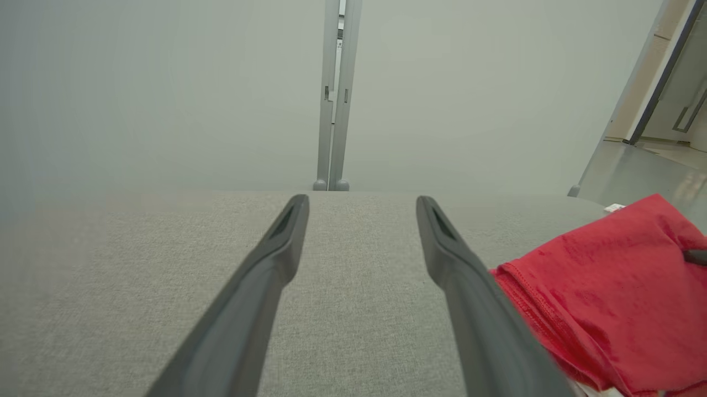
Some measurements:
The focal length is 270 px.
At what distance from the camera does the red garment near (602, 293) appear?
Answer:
roughly 228 mm
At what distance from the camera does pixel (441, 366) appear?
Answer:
roughly 213 mm
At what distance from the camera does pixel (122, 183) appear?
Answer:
roughly 692 mm
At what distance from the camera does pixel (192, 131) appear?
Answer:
roughly 677 mm
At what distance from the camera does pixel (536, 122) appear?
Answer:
roughly 882 mm
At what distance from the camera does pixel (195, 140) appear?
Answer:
roughly 689 mm
